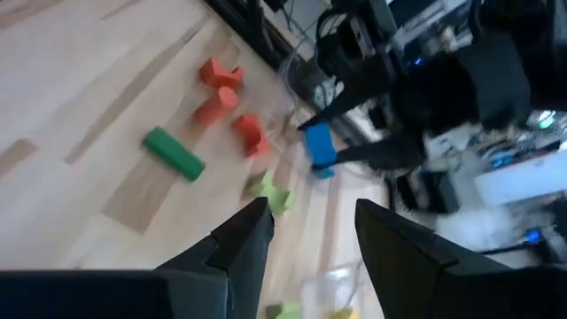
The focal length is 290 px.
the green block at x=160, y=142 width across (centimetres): 2.7
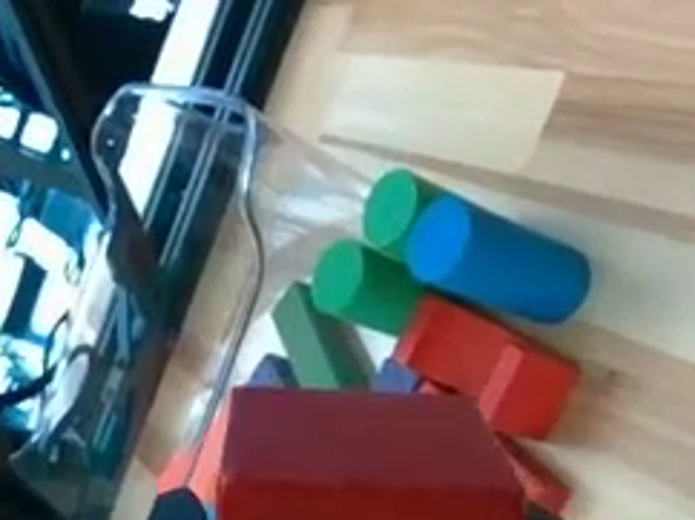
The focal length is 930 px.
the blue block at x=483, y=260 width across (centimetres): 2.9
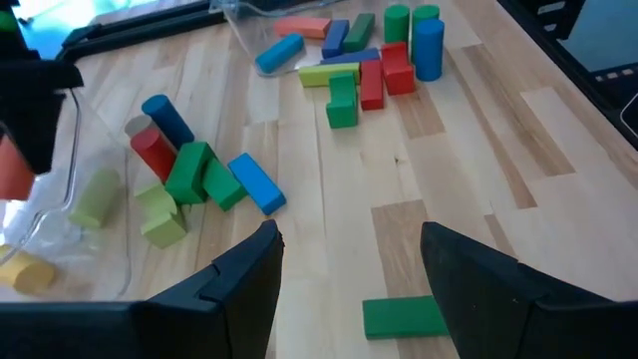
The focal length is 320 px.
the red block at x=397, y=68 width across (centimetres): 3.1
